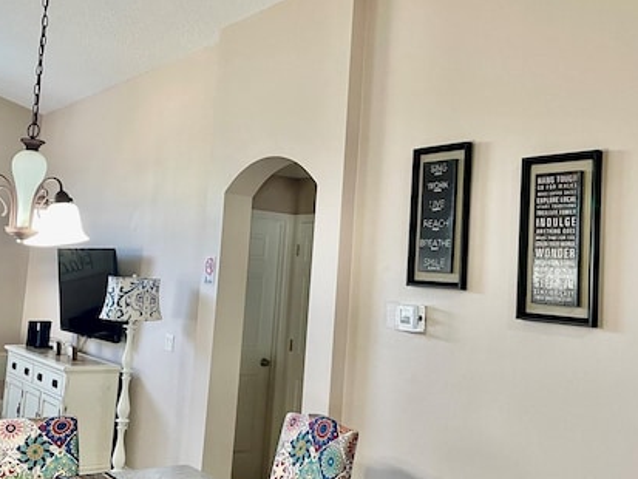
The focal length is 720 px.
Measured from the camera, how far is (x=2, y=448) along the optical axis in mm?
2597

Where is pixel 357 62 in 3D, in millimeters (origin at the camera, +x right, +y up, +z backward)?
(181, 829, -3349)

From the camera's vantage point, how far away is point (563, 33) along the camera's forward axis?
256 cm

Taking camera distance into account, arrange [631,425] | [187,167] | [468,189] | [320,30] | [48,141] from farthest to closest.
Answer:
1. [48,141]
2. [187,167]
3. [320,30]
4. [468,189]
5. [631,425]

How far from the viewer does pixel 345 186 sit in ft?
10.8

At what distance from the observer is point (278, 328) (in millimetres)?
5154

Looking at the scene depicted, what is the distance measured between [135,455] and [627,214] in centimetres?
375

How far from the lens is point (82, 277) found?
529 cm

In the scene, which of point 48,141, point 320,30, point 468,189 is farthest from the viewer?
point 48,141

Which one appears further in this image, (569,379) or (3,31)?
(3,31)

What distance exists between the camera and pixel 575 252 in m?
2.45

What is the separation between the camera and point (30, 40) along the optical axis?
5063mm

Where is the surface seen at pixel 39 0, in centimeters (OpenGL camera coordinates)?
(-171, 146, -434)

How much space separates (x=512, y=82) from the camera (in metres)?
2.72

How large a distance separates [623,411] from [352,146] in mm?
1626

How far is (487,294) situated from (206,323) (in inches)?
75.8

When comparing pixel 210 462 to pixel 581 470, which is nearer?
pixel 581 470

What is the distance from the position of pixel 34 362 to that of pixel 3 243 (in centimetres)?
198

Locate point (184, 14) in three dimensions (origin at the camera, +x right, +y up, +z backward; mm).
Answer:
(-784, 1312, -4156)

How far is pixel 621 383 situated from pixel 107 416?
3624 millimetres

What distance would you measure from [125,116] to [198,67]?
112cm

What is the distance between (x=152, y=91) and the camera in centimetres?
520

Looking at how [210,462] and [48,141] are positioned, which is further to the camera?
[48,141]
